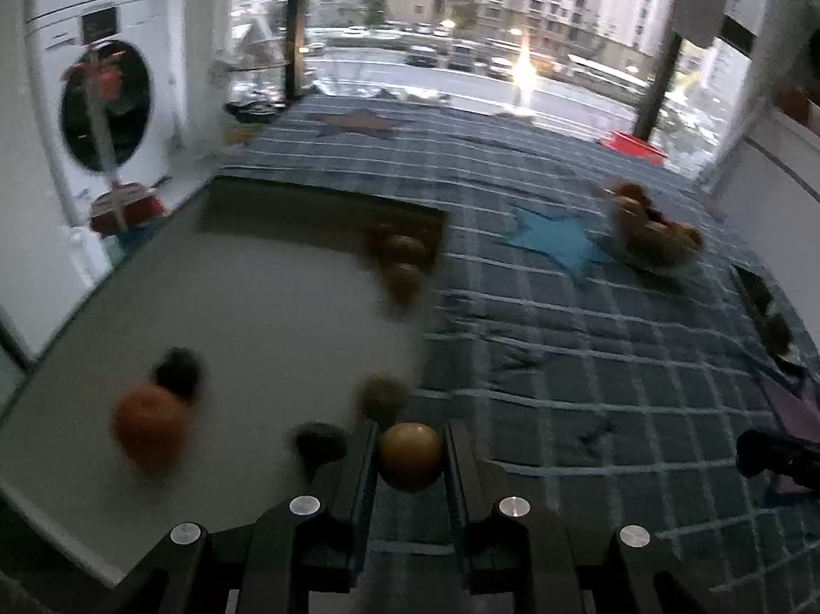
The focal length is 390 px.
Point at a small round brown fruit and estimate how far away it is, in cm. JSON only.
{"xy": [410, 456], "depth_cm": 10.5}
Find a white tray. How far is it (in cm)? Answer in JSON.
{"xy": [254, 302], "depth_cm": 24.1}
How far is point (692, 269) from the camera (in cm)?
33.7
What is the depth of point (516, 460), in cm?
19.2
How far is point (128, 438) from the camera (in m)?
0.132
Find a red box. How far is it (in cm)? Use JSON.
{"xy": [634, 143], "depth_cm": 140.6}
